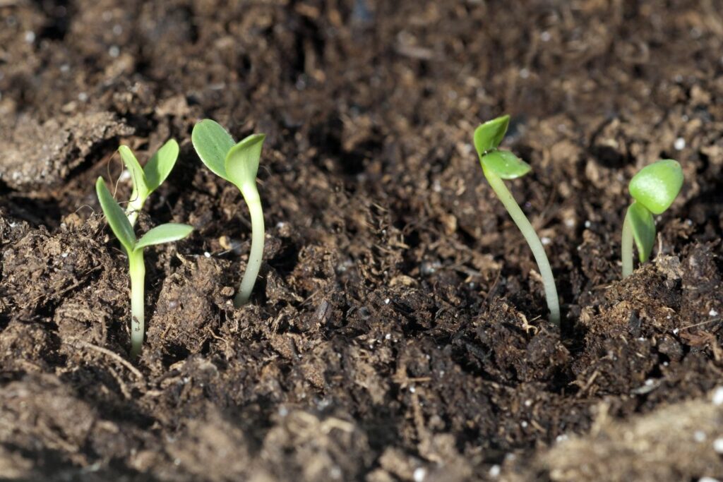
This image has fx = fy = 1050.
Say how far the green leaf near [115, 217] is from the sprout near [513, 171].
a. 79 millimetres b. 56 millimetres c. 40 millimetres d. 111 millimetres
a. 79 millimetres
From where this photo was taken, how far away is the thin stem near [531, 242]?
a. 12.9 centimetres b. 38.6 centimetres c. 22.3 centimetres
c. 22.3 centimetres
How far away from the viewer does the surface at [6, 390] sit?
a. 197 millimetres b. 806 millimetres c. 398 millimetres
a. 197 millimetres
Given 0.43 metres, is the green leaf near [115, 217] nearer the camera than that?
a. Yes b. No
a. Yes
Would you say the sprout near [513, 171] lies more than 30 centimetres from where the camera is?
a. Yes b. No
b. No
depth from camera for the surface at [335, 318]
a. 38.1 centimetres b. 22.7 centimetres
b. 22.7 centimetres
